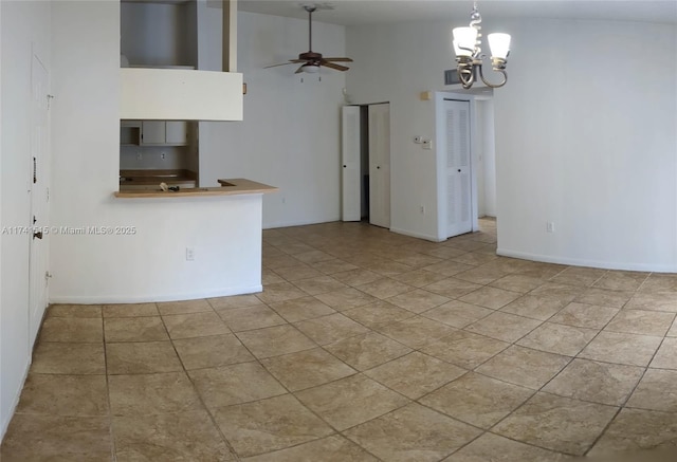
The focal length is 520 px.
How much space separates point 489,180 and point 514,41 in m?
3.75

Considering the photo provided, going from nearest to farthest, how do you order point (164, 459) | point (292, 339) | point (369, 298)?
1. point (164, 459)
2. point (292, 339)
3. point (369, 298)

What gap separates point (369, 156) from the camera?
8.60 m

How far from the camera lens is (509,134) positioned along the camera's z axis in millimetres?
6207

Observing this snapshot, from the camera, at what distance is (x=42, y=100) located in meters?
3.63

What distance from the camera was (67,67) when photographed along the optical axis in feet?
13.5

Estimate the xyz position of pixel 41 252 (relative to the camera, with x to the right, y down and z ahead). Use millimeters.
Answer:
(-2148, 153, 3777)

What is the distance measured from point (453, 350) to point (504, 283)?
1.91 m

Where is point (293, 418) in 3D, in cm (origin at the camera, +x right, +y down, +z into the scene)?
(-22, 91, 255)

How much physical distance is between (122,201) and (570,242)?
4689 mm

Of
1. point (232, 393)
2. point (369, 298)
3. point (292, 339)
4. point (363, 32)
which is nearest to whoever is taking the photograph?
point (232, 393)

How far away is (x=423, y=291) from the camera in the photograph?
487cm

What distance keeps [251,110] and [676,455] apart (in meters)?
7.00

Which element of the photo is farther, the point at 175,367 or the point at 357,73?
the point at 357,73

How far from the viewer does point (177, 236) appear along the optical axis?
447cm

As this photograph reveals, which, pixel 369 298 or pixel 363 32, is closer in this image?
pixel 369 298

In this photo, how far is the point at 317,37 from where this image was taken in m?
8.38

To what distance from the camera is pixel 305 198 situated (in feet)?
28.3

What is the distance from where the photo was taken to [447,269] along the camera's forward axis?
5730 mm

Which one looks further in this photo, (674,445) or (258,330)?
(258,330)

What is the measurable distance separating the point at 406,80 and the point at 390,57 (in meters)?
0.53

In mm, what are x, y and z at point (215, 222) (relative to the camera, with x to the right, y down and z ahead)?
(-1085, -74, 4594)

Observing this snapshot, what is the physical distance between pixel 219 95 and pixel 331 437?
3270 millimetres
